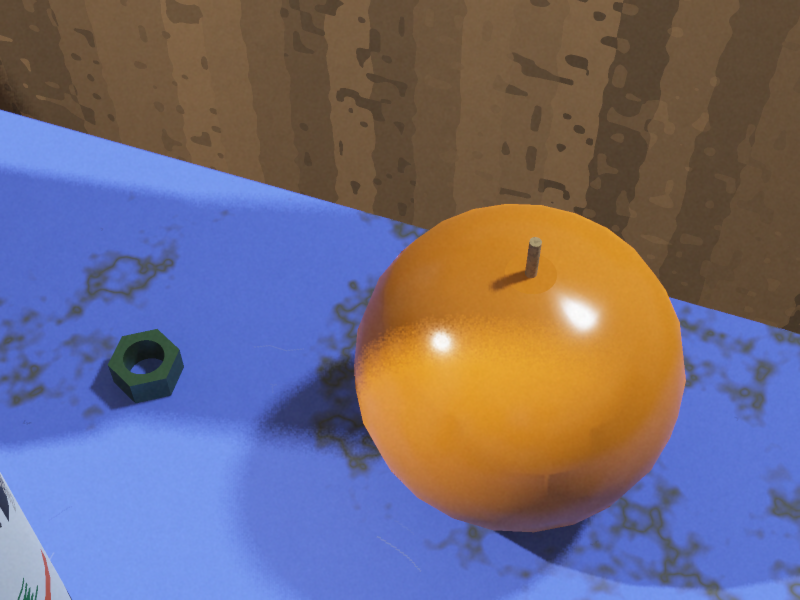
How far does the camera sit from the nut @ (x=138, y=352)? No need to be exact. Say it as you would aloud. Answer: thirty-one centimetres
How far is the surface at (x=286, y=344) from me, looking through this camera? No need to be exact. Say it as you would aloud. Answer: thirty-one centimetres
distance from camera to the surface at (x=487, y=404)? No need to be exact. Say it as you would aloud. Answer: twenty-three centimetres
